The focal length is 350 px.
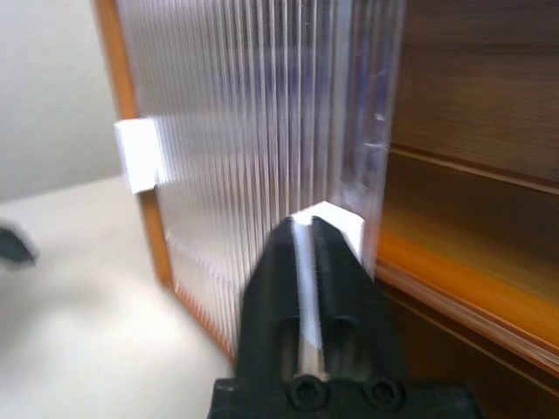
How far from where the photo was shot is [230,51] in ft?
0.484

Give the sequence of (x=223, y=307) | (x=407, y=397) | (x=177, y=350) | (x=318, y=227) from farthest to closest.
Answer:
(x=177, y=350), (x=223, y=307), (x=318, y=227), (x=407, y=397)

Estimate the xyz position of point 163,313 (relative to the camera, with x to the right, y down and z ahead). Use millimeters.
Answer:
(-110, 103, 340)

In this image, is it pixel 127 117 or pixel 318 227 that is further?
pixel 127 117

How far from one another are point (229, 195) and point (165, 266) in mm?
202

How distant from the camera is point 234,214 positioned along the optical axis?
0.595 feet

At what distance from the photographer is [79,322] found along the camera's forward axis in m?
0.329

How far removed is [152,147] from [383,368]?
0.223 meters

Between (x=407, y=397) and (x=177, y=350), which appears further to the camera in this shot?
(x=177, y=350)

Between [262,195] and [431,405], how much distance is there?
0.108m

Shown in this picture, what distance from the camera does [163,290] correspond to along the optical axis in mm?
368

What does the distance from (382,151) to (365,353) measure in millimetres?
68

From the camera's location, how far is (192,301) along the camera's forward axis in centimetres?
32.9

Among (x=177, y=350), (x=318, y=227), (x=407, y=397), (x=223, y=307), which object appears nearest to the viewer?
(x=407, y=397)

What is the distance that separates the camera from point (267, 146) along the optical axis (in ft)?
0.465

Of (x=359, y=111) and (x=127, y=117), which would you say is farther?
(x=127, y=117)

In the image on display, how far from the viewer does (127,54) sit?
25.7cm

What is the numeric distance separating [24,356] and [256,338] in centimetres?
32.6

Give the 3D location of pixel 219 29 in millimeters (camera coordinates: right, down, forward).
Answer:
(-24, -77, 148)

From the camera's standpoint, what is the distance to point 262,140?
144 mm

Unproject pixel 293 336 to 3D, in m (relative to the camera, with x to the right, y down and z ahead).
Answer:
(0.003, 0.026, 0.071)

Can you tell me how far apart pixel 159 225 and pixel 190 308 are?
0.331ft

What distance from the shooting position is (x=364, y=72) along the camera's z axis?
0.345ft
